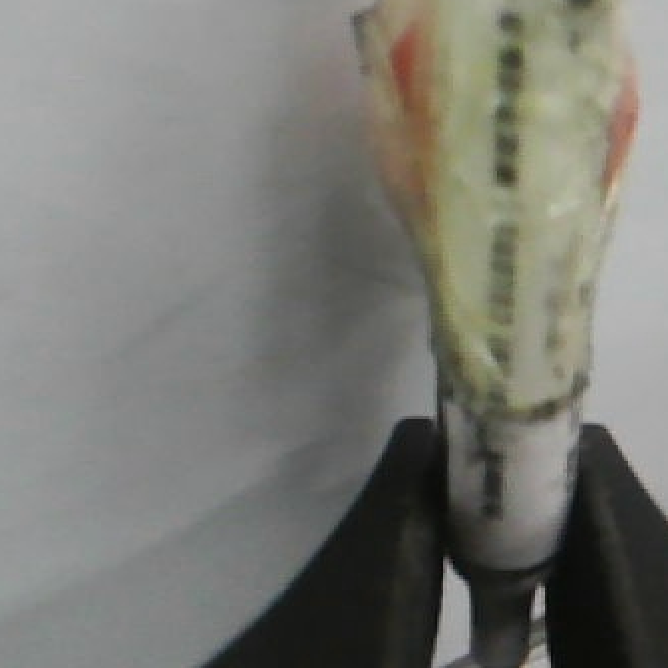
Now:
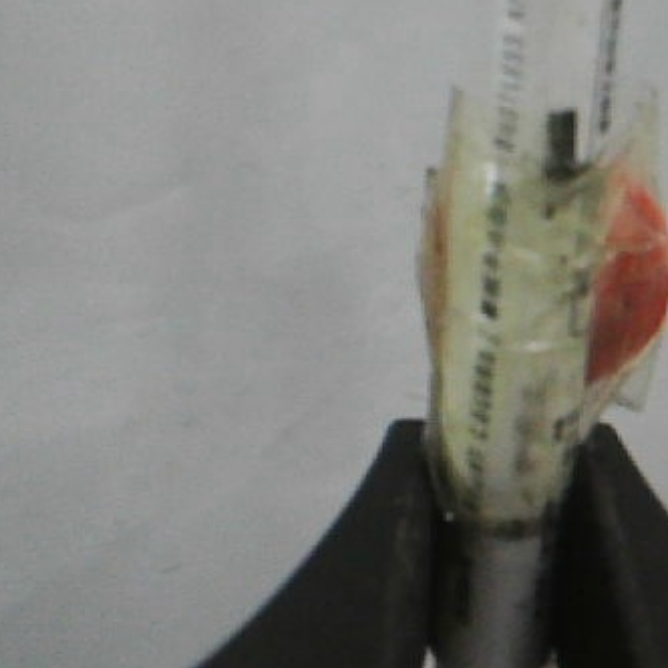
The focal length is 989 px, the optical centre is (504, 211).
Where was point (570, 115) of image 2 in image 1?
moved
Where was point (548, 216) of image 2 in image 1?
moved
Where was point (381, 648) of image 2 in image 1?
on the gripper
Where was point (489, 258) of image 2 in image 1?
moved
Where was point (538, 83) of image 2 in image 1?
moved
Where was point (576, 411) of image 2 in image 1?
moved
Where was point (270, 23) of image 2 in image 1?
out of view
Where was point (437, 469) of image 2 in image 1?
on the gripper
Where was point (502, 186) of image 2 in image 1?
moved
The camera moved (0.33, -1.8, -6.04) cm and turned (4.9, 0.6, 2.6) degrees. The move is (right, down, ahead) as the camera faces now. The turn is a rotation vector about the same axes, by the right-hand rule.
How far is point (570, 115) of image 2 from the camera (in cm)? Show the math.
Same point in image 1: it moved, so can't triangulate
Estimated depth: about 9.5 cm
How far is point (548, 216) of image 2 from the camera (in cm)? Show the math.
Same point in image 1: it moved, so can't triangulate
Estimated depth: about 9.7 cm
